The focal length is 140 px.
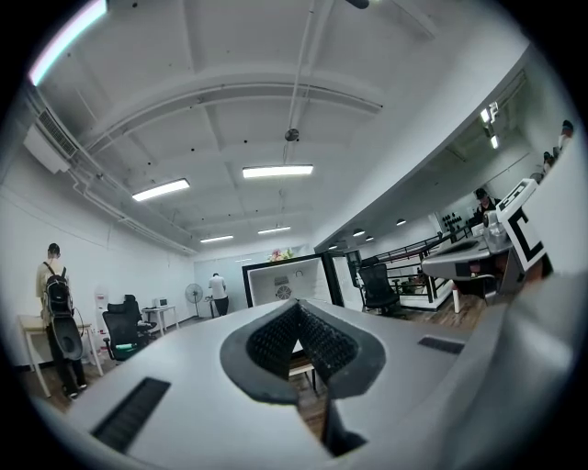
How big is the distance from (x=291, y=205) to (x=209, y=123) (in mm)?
3603

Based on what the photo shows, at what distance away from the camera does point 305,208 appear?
5.42 metres

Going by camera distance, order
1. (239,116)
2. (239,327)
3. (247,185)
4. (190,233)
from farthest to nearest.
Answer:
1. (190,233)
2. (247,185)
3. (239,116)
4. (239,327)

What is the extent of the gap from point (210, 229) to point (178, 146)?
12.463 feet

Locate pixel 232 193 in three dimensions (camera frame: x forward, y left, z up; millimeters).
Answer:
(3583, 1715, 1144)

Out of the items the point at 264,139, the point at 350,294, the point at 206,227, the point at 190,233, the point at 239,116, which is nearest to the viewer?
the point at 350,294

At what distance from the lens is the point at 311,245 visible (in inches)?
235.53

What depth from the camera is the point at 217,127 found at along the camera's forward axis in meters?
1.79

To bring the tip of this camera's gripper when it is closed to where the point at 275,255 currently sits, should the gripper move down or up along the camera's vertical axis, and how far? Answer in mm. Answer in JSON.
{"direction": "down", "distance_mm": 77}

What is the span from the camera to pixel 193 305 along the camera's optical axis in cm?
408.1

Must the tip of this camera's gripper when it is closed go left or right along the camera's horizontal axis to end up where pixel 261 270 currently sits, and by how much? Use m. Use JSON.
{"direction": "left", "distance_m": 0.157}

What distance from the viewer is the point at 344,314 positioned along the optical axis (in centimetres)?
7.9

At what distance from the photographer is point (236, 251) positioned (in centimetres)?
519.6

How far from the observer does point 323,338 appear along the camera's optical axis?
0.07m

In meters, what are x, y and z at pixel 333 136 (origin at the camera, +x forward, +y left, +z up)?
(2.469, -0.819, 2.042)

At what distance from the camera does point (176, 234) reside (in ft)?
12.56

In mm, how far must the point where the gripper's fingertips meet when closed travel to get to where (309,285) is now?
784

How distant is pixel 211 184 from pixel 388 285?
14.093ft

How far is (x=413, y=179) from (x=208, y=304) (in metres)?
7.45

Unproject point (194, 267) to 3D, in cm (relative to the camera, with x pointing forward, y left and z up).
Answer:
(460.1, 387.8, -129.7)

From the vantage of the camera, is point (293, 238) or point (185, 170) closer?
point (185, 170)

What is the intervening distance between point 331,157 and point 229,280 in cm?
516.6

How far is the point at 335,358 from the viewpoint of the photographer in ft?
0.21

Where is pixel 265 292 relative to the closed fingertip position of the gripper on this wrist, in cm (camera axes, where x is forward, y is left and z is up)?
(64.5, 17.3, -28.4)

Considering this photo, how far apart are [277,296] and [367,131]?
3.16 meters

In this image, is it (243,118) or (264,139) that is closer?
(243,118)

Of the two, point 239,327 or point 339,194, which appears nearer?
point 239,327
